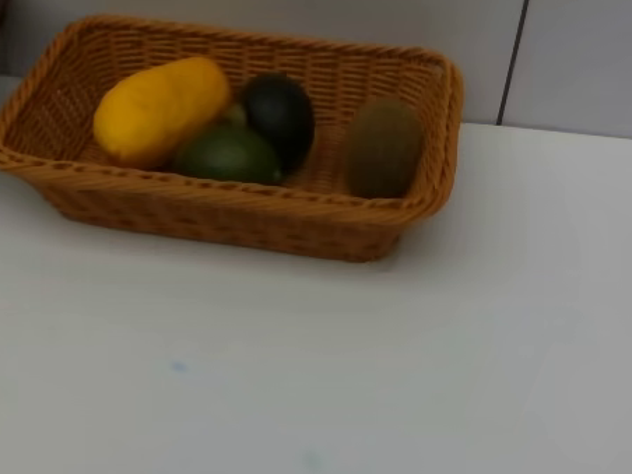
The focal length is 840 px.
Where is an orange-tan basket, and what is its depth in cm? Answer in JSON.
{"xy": [39, 140], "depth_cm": 58.0}
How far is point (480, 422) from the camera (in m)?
0.464
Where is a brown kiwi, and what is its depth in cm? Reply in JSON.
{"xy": [385, 140], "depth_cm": 55.8}
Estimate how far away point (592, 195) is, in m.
0.606
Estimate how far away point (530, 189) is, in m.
0.610
